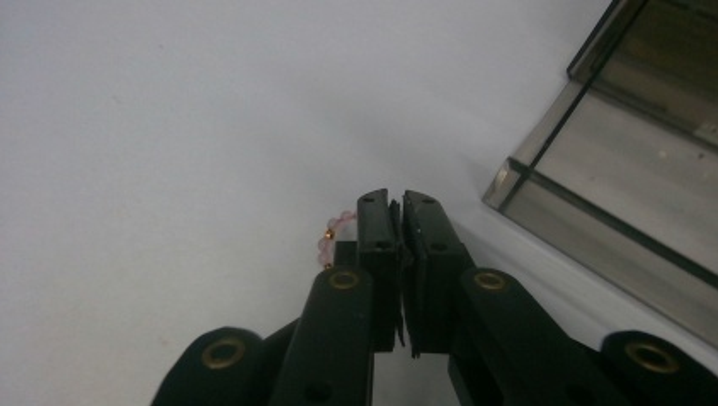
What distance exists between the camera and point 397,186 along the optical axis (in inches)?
5.18

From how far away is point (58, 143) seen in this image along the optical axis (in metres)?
0.147

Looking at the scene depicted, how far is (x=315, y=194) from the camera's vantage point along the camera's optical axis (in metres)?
0.132

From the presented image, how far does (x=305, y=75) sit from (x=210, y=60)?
0.044 m

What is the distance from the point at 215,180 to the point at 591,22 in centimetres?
17.1

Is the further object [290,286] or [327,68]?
[327,68]

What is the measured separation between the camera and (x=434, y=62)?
155 mm

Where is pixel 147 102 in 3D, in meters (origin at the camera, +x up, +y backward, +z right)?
(0.042, -0.154, -0.089)

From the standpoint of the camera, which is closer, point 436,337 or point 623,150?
point 436,337

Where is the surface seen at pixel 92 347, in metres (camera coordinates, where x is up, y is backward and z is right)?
(-0.045, -0.113, -0.082)

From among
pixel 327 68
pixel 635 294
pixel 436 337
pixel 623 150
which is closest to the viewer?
pixel 436 337

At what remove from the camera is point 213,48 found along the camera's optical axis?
0.165 m

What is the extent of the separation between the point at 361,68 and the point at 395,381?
119 millimetres

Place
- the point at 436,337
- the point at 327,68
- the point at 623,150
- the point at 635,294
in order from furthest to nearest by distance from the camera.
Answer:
the point at 327,68, the point at 623,150, the point at 635,294, the point at 436,337

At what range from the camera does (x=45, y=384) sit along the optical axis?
0.359ft

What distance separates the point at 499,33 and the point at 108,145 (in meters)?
0.169

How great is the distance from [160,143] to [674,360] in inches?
6.30

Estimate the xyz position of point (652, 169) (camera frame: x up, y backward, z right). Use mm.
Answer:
(12, -128, 102)

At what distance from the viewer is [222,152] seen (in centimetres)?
14.1

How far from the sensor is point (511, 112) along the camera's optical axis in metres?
0.142

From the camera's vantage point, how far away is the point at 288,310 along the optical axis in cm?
11.5

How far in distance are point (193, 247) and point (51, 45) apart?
0.434ft
